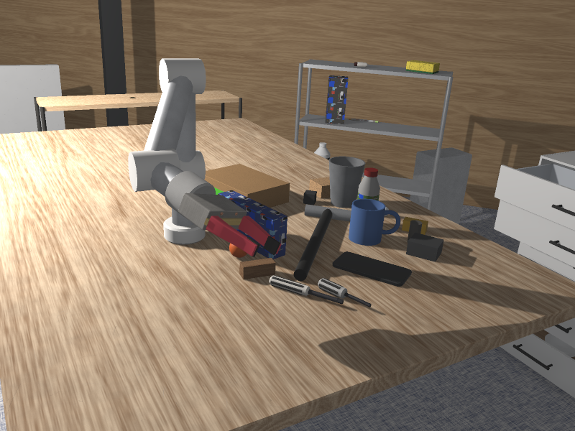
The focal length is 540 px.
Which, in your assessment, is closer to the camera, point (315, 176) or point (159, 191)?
point (159, 191)

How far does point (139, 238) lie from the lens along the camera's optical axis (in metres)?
1.14

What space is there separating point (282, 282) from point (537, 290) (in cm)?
48.3

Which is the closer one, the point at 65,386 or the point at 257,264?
the point at 65,386

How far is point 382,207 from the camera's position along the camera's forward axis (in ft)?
3.87

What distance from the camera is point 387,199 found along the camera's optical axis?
56.70 inches

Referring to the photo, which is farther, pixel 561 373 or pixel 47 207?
pixel 561 373

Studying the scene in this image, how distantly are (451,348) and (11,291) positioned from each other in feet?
2.39

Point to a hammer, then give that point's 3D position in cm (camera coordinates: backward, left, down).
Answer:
(318, 235), at (-114.1, -6.4, 4.2)

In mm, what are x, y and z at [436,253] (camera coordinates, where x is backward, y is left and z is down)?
(-1103, -303, 77)

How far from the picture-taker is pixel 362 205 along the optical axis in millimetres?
1202

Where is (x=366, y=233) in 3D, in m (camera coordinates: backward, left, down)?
(-1.155, -0.167, 0.039)

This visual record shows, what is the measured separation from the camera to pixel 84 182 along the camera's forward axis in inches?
56.39

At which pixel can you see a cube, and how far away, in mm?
(310, 197), 1366 mm

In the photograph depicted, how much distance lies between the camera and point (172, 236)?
1115 mm

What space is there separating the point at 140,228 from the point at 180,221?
0.12 meters

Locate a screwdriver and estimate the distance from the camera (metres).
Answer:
(338, 291), 0.949 metres

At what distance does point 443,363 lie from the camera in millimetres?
833

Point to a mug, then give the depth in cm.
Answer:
(369, 222), 114.5 cm

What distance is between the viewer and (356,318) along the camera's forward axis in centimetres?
90.0

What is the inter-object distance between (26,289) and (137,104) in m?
1.26
